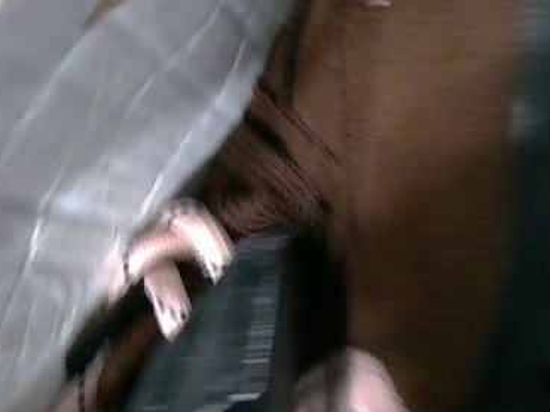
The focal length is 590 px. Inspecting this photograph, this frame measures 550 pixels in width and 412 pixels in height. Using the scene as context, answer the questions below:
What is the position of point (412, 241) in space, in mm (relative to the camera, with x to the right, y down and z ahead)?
(18, 5, 76)

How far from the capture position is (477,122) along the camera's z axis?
2.87 inches

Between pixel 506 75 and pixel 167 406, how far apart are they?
0.186ft

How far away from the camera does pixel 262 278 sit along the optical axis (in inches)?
3.23

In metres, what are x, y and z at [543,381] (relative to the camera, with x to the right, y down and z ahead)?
(0.032, 0.021, 0.066)

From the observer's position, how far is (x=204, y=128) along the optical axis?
103mm

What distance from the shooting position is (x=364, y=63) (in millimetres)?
83

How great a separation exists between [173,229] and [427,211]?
0.142 feet

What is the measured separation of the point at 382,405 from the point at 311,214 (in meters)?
0.031

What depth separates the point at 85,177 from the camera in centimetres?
9.0

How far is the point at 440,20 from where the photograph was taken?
7.7cm

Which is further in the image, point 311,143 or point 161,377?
point 311,143

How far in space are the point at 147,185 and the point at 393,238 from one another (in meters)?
0.044

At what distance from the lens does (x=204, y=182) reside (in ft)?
0.342

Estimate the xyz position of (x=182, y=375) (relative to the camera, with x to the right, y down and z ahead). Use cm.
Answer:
(-1.0, 1.9, 6.8)

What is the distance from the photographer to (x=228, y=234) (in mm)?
98

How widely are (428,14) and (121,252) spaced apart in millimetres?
60

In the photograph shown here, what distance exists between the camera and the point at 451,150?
74 millimetres
